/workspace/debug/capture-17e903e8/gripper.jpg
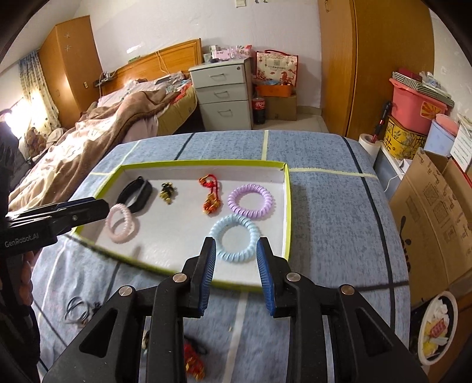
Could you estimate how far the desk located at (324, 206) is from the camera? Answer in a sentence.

The desk located at (324, 206) has a depth from the camera of 200 millimetres.

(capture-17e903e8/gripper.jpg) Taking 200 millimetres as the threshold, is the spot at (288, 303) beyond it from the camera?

no

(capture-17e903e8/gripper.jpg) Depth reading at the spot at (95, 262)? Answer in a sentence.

In camera coordinates, the spot at (95, 262) has a depth of 183 millimetres.

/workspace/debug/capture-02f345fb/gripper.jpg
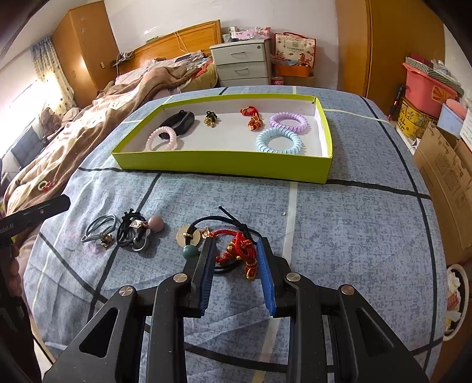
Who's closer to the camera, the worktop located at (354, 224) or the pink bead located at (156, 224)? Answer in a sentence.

The worktop located at (354, 224) and the pink bead located at (156, 224) differ in depth, and the closer of them is the worktop.

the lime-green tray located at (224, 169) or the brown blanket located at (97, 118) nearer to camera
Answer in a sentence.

In this photo, of the lime-green tray located at (224, 169) and the brown blanket located at (97, 118), the one closer to the camera is the lime-green tray.

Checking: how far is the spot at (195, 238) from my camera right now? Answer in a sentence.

From the look of it, the spot at (195, 238) is 146 millimetres from the camera.

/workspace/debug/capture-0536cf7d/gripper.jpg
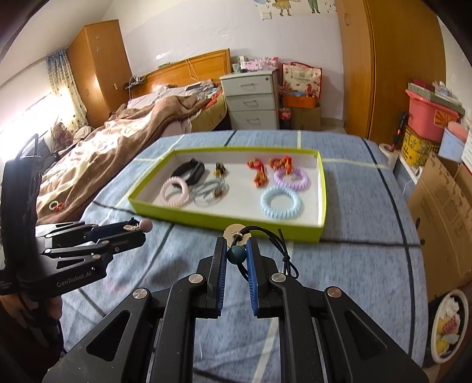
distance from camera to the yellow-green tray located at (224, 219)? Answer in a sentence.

In this image, the depth of the yellow-green tray located at (224, 219) is roughly 198 millimetres.

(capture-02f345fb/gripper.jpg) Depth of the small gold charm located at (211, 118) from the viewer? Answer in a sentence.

Relative to the camera, the small gold charm located at (211, 118) sits at a depth of 255 millimetres.

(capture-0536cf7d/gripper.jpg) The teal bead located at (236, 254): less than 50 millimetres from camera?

no

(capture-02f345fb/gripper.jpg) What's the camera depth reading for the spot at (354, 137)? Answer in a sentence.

The camera's distance to the spot at (354, 137) comes out to 197 millimetres.

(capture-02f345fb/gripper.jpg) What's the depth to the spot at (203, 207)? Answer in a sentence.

The depth of the spot at (203, 207) is 167 millimetres.

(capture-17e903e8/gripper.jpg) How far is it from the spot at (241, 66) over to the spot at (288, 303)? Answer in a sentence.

In the real scene, the spot at (241, 66) and the spot at (288, 303) are separated by 1274 millimetres, point to point.

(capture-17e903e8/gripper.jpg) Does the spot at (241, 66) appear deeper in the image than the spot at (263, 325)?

yes

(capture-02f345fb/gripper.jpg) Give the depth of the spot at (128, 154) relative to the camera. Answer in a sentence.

The camera sees the spot at (128, 154) at a depth of 198 millimetres.

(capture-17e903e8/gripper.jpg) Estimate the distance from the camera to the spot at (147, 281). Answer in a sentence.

Along the camera's viewing axis, the spot at (147, 281) is 164 millimetres out.

